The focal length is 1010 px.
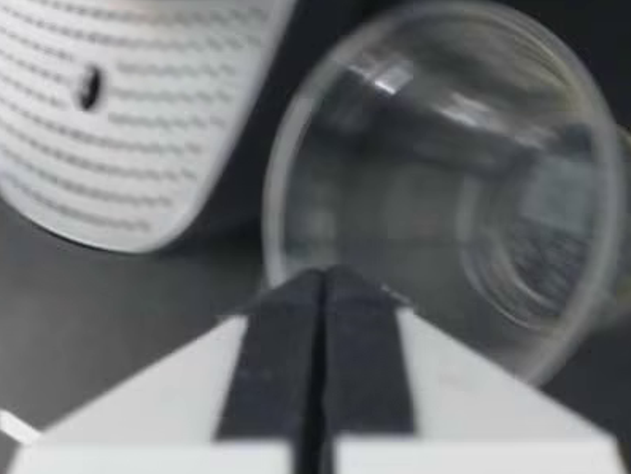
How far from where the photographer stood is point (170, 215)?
34.3 cm

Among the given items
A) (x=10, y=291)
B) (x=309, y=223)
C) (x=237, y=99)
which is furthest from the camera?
(x=10, y=291)

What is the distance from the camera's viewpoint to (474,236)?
285mm

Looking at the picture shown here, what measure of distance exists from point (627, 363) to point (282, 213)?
9.6cm

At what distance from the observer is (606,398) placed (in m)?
0.261

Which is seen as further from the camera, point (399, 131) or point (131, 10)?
point (131, 10)

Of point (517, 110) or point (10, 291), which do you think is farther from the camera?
point (10, 291)

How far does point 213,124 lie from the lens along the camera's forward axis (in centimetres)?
33.1

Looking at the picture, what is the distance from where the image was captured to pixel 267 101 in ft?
1.076

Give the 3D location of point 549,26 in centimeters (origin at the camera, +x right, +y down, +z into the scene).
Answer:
(6.4, -5.7, 28.2)

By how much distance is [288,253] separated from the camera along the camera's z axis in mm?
247

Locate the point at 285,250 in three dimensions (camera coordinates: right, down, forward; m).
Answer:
(-0.007, 0.003, 0.247)

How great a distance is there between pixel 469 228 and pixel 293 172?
62 millimetres

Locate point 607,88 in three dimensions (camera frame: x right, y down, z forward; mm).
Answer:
(76, -39, 268)

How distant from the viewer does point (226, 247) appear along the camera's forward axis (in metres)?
0.364

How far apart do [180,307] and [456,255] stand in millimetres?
131

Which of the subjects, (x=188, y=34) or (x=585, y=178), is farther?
(x=188, y=34)

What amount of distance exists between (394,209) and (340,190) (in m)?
0.019

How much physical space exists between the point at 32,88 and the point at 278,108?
11.6 cm

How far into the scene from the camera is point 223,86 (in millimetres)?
329

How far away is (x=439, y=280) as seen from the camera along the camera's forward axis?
0.282 metres

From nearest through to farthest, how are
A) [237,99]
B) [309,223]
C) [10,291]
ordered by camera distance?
1. [309,223]
2. [237,99]
3. [10,291]

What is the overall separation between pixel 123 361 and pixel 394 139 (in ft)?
0.588
